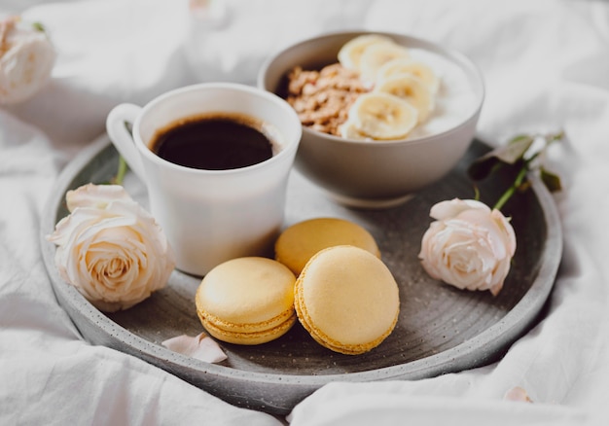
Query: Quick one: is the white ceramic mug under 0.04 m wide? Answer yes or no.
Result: no
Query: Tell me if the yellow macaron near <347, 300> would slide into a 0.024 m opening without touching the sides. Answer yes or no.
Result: no
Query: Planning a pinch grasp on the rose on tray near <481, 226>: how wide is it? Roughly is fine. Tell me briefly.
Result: 0.04 m
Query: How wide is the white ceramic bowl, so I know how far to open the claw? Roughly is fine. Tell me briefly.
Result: Just about 0.11 m.
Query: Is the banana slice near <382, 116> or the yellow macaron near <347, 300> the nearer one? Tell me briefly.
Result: Going with the yellow macaron.
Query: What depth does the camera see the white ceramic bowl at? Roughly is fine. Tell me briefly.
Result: Approximately 0.59 m.
